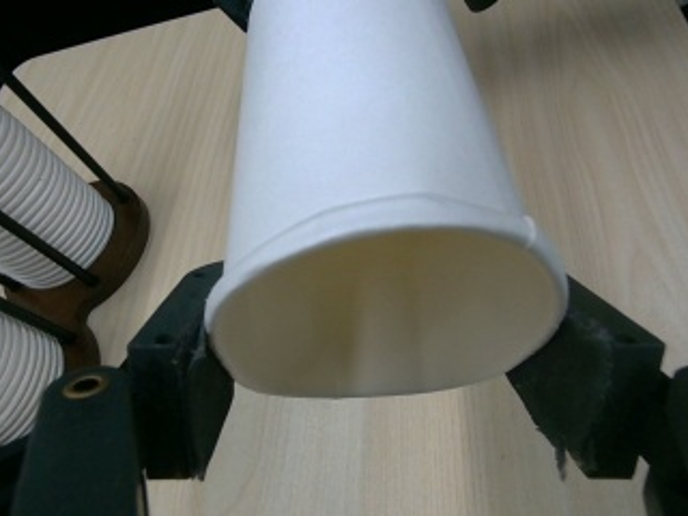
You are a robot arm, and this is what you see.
Question: From where this photo was taken, how far away is the cup near (383, 205)?
Answer: 5.7 cm

Question: At what distance from the camera does the spot at pixel (684, 134) appear?
Answer: 24.4 cm

Question: Report the point-to-point distance between the spot at pixel (684, 134) and the cup near (383, 205).
Answer: 26.0 cm

Question: Depth estimate for the spot at pixel (216, 158), please.
Answer: 32.9 cm

Question: I need to know which is nearer the camera, the spot at pixel (289, 467) or the spot at pixel (54, 194).
Answer: the spot at pixel (289, 467)

Question: Depth to the spot at pixel (538, 299), please.
Answer: 7.1 cm

Question: If I'm looking through this camera, how far away is the spot at pixel (149, 119)?
Answer: 37.5 cm

Question: How far is the spot at pixel (555, 173) from me, looking through this camera?
Answer: 25.2 cm

